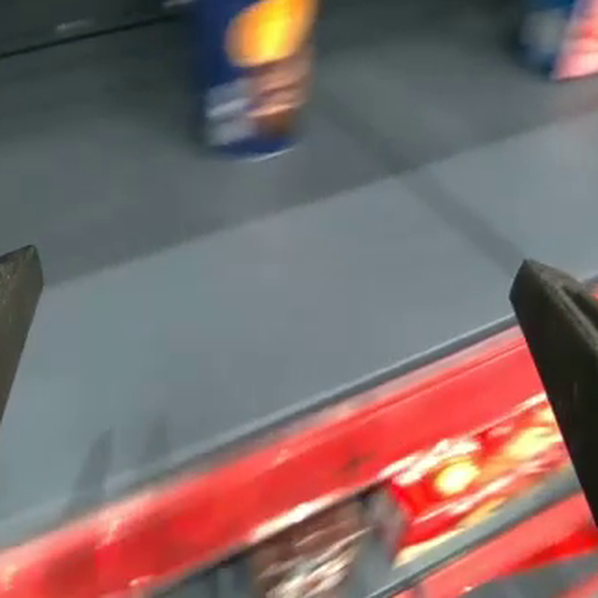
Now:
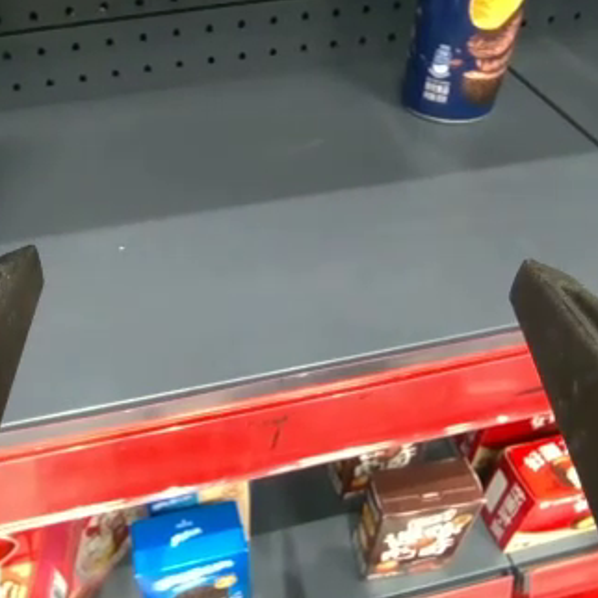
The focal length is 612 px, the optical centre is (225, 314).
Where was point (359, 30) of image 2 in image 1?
[145, 67]
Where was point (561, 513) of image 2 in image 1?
[438, 521]
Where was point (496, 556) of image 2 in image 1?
[389, 573]
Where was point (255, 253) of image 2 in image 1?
[31, 359]
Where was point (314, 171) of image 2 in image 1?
[101, 242]
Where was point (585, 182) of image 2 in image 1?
[389, 213]
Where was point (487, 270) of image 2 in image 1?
[292, 336]
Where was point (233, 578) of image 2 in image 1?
out of view
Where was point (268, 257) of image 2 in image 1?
[46, 361]
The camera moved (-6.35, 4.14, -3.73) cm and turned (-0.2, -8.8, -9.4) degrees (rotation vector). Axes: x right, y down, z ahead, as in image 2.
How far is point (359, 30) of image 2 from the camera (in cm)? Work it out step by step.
In image 1: (145, 67)
Lens distortion: small
Without the rotation = (145, 67) rotated by (0.2, 8.8, 9.4) degrees = (280, 63)
Disparity in x = 280 − 359 = -79 px
Pixels from centre = 280 − 225 = 55 px
Depth = (focal length × move right − pixels from centre × move ahead) / disparity = (612 × (-6.35) − 55 × (-3.73)) / (-79) = (-3886.2 − (-205.15)) / (-79) = -3681.05 / (-79) = 46.6 cm
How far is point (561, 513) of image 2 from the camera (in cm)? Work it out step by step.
In image 1: (438, 521)
Lens distortion: small
Without the rotation = (438, 521) rotated by (0.2, 8.8, 9.4) degrees = (509, 574)
Disparity in y = 574 − 513 = 61 px
Pixels from centre = 574 − 314 = 260 px
Depth = (focal length × move down − pixels from centre × move ahead) / disparity = (612 × 4.14 − 260 × (-3.73)) / 61 = (2533.68 − (-969.8)) / 61 = 3503.48 / 61 = 57.4 cm
